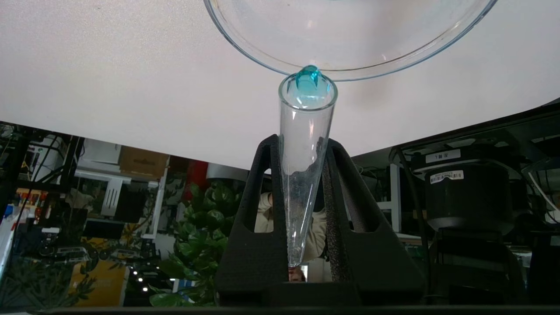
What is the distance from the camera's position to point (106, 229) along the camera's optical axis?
2525mm

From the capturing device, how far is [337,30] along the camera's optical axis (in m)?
0.137

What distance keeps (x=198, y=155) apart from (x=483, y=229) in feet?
1.266

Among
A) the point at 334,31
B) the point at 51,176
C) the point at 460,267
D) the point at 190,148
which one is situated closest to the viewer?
the point at 334,31

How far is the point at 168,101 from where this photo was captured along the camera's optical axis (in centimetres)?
26.7

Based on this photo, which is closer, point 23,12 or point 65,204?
point 23,12

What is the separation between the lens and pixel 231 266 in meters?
0.074

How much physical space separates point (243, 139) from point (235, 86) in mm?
131

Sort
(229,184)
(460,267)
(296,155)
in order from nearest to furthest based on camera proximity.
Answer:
(296,155)
(460,267)
(229,184)

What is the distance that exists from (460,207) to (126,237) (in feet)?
9.577

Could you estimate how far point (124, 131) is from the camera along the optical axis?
362 mm

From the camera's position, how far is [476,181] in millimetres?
301

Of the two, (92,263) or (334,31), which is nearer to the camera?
(334,31)

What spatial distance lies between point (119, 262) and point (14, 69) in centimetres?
285.8

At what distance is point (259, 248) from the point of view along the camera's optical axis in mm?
79

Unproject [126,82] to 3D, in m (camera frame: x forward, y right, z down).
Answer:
(0.236, -0.127, -0.062)

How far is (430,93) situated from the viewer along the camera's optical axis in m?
0.212

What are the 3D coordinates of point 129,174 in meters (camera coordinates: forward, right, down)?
(2.243, -1.177, 0.151)

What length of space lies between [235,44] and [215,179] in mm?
2299

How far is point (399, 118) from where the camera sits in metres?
0.256

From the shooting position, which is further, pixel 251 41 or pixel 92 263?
pixel 92 263

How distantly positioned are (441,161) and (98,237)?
9.479ft

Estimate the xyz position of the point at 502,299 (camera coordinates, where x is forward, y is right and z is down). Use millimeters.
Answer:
(284, 229, 146)
